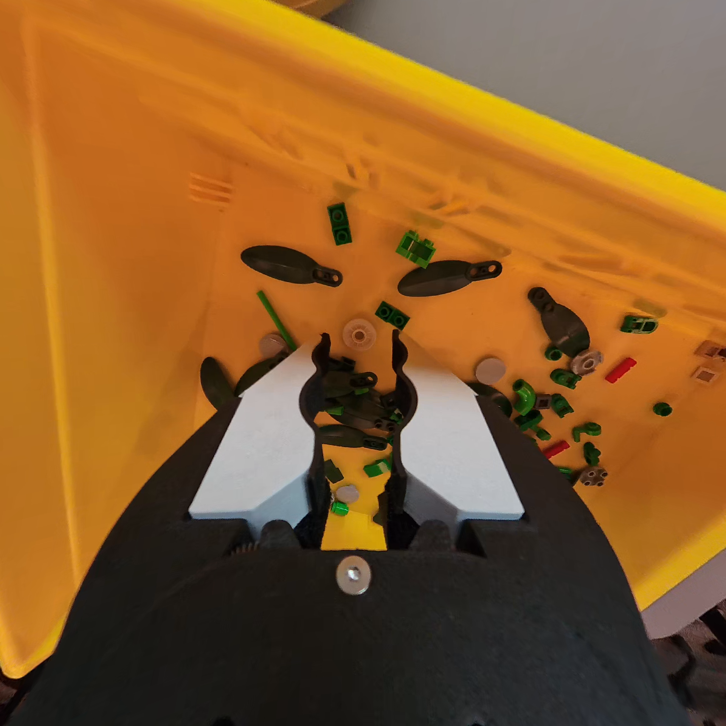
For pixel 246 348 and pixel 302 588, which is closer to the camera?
pixel 302 588

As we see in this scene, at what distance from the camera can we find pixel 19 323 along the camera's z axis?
0.247 ft

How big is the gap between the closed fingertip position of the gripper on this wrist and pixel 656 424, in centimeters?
17.8

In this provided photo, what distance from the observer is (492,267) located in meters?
0.143

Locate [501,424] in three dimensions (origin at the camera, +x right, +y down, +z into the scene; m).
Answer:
(0.038, 0.017, 0.084)

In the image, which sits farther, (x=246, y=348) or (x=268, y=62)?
(x=246, y=348)

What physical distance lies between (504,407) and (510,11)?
0.547ft

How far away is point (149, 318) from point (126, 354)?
0.016m

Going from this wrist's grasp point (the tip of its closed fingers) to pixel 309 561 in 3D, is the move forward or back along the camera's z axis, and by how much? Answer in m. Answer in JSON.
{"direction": "back", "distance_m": 0.101}

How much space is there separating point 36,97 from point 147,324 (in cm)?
7.0

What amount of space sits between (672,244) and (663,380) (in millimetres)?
153

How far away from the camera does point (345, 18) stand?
0.112 m

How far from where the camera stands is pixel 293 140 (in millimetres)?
72

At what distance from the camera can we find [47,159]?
0.068 meters

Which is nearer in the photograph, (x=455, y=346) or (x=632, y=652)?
(x=632, y=652)

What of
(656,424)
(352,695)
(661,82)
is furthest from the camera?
(656,424)

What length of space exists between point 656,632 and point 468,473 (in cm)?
37.1

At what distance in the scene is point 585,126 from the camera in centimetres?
12.3

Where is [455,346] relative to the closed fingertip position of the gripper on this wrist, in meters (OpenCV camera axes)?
(0.050, 0.005, 0.009)

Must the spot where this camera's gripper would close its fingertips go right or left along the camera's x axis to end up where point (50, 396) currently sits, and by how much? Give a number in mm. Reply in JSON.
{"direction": "left", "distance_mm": 92}

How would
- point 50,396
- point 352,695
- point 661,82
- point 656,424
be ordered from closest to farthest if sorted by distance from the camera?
point 352,695
point 50,396
point 661,82
point 656,424

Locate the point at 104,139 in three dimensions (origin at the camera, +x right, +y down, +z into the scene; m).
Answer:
(-0.067, -0.058, 0.079)

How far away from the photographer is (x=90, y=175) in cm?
7.9

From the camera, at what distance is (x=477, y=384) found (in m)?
0.168

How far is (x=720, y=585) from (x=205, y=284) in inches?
16.62

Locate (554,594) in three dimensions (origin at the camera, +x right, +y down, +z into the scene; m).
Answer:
(0.032, 0.039, 0.051)

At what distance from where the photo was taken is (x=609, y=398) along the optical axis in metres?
0.171
